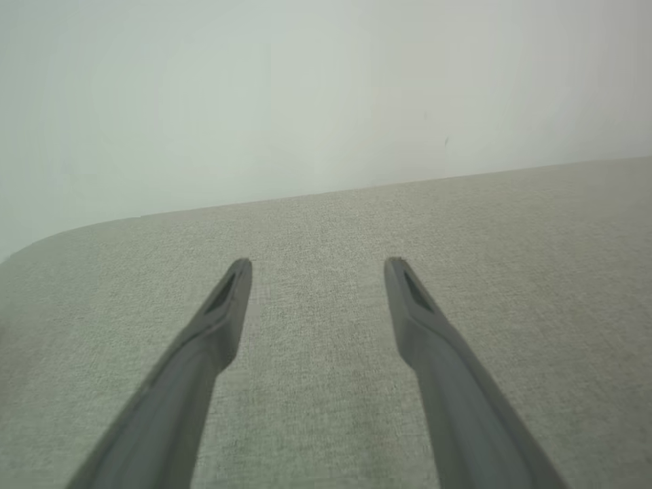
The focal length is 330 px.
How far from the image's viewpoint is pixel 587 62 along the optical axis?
0.510 metres

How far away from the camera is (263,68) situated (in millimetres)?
463

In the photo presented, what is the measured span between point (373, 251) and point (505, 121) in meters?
0.433

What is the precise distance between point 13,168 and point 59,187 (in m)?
0.069

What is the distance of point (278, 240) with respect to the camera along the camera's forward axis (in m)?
0.284

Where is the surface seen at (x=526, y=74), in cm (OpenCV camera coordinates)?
(30.4, -25.9, 50.8)

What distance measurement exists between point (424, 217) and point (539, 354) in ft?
0.500

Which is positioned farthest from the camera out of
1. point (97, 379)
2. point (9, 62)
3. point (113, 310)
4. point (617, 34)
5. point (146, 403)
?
point (617, 34)

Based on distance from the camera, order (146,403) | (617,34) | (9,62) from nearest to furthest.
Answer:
(146,403), (9,62), (617,34)

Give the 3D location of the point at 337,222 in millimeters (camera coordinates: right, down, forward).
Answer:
(10, -20, 305)

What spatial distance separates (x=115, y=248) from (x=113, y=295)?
9.3 centimetres

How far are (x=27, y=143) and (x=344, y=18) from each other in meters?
0.497

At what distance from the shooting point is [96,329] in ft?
0.693

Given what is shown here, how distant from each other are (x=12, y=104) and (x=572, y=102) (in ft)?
2.799

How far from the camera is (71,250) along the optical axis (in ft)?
1.085

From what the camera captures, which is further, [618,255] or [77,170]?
[77,170]

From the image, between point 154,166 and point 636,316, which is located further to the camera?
point 154,166

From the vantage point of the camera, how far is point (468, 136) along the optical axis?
54.5 centimetres

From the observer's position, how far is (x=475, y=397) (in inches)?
2.49

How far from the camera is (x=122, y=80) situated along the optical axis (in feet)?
1.464

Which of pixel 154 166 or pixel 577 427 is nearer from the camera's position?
pixel 577 427

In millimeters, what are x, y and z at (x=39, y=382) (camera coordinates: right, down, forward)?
(-171, 82, 179)

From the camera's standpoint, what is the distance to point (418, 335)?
0.081m
